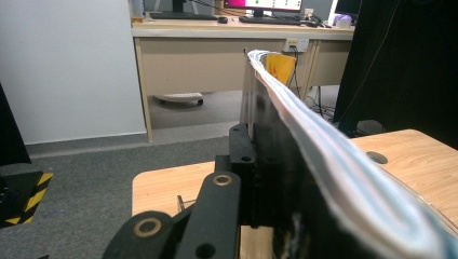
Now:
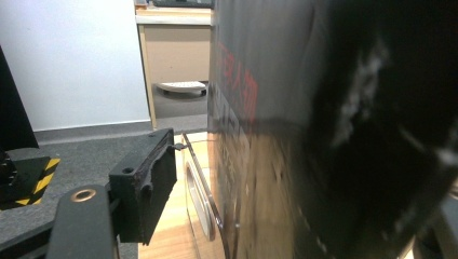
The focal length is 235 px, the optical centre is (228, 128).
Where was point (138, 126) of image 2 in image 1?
[134, 138]
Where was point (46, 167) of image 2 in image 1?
[39, 183]
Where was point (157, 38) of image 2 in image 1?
[153, 50]
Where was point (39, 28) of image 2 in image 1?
[33, 41]
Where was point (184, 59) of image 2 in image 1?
[180, 72]
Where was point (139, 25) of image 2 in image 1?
[136, 38]
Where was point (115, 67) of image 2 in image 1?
[110, 80]
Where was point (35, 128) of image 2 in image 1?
[27, 142]
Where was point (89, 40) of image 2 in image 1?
[84, 53]
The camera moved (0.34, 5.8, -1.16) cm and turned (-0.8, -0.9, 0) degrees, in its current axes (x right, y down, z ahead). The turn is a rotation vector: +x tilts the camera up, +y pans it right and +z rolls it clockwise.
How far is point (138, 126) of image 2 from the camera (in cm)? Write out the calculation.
Match in image 1: (134, 138)
Lens distortion: small
Corrected for the turn = (134, 138) rotated by (0.8, 0.9, 0) degrees = (138, 135)
Disparity in y = 135 - 126 = 9 px, too small to triangulate
Depth by eye ~ 158.1 cm
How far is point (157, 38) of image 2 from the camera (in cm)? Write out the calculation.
Match in image 1: (153, 50)
Lens distortion: small
Corrected for the turn = (153, 50) rotated by (0.8, 0.9, 0) degrees = (157, 47)
Disparity in y = 47 - 38 = 9 px, too small to triangulate
Depth by eye ~ 134.6 cm
